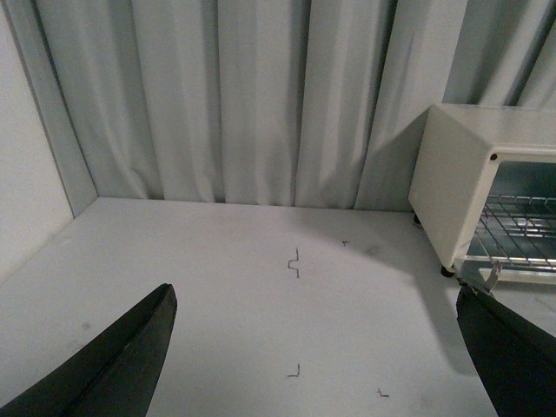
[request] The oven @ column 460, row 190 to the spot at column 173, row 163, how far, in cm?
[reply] about 45.3 cm
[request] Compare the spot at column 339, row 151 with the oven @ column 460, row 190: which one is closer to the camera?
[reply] the oven @ column 460, row 190
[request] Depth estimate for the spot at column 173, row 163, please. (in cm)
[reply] about 60.9 cm
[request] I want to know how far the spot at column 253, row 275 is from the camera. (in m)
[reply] about 0.504 m
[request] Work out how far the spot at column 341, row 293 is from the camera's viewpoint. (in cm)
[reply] about 47.5 cm
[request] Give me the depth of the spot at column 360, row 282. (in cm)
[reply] about 49.2 cm
